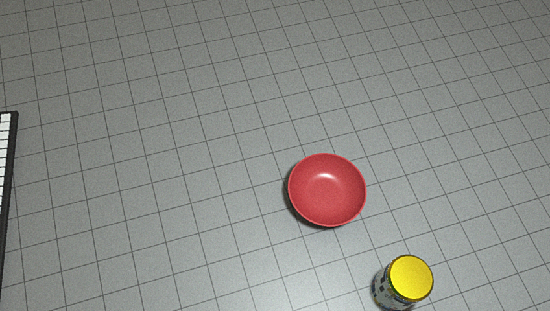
depth check: the can @ <402, 283> vs the bowl @ <327, 189>, which is farther Answer: the bowl
Find the distance between point <339, 194> and the camera. Use centimeters. Answer: roughly 93.0 cm
At what distance from the camera does point <35, 37> appear? Use centimeters. Answer: roughly 104.0 cm
Give the depth of point <538, 193> relative to the camera. Use centimeters. Answer: roughly 97.0 cm
the depth at point <344, 85>? Use centimeters. Answer: roughly 104.9 cm
How far away does point <292, 291> sit from the point where this was shot? Use centimeters. Answer: roughly 84.6 cm
How far from the camera would you say point <138, 216> is? Use centimeters. Answer: roughly 88.4 cm
